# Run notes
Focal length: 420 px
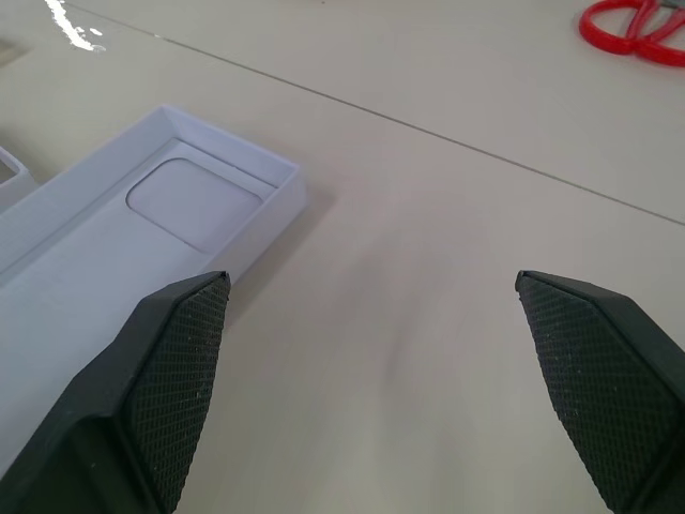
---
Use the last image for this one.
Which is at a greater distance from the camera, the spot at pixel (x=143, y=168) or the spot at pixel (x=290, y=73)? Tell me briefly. The spot at pixel (x=290, y=73) is more distant.
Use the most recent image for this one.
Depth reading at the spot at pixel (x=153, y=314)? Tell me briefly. That's 7.1 cm.
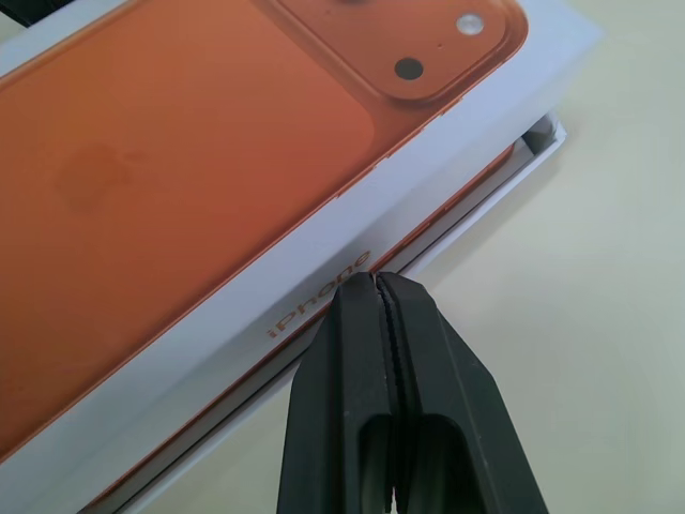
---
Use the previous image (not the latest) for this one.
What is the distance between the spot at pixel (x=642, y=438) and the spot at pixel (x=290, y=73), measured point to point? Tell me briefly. 31.4 cm or so.
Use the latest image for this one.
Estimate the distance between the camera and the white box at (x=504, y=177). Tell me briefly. Somewhere near 12.2 cm.
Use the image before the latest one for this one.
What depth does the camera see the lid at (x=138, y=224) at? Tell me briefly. It's about 23.7 cm away.
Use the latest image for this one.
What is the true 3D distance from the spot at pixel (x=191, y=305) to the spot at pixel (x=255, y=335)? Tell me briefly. About 1.5 cm.
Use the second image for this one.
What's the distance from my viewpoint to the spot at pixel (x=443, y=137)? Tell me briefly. Somewhere near 9.2 cm.
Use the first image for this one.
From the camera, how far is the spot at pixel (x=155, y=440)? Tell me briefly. The depth is 6.2 cm.
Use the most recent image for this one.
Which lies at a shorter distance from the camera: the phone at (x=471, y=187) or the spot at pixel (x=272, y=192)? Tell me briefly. It looks like the spot at pixel (x=272, y=192) is nearer.
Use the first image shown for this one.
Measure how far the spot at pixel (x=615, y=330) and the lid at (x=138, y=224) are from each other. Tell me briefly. Somewhere around 23.3 cm.
